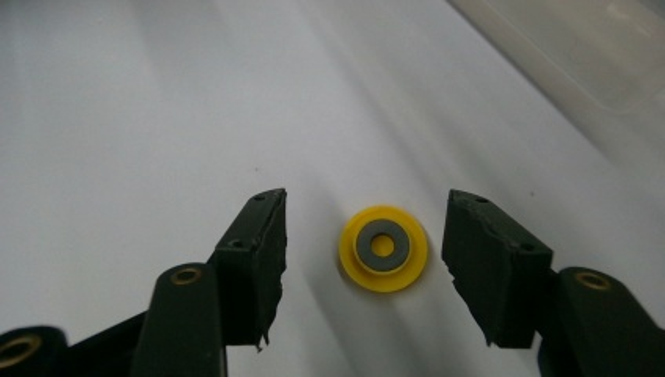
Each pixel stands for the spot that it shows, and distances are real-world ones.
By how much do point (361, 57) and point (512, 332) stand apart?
0.415ft

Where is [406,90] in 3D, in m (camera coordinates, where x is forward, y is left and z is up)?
(0.146, -0.032, 0.042)

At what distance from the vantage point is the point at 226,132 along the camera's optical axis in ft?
0.489

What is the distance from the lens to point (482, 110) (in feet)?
0.452

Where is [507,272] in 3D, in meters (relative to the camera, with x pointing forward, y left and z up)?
(0.066, -0.034, -0.016)

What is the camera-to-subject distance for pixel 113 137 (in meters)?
0.155

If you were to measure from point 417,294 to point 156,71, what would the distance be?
15.8 centimetres

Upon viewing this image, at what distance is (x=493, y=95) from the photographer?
140 millimetres

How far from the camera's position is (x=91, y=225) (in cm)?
14.0

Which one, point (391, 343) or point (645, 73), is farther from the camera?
point (645, 73)

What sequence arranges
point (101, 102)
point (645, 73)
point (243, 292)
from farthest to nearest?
point (101, 102)
point (645, 73)
point (243, 292)

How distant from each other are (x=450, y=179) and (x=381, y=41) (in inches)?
2.93

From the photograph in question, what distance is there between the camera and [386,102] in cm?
14.5

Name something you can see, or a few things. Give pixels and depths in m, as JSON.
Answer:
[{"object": "small yellow disc", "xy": [383, 248], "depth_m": 0.117}]

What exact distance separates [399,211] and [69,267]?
0.130 m

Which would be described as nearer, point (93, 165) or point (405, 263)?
point (405, 263)

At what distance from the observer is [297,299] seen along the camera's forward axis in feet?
0.391

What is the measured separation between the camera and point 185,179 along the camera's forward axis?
0.142 meters
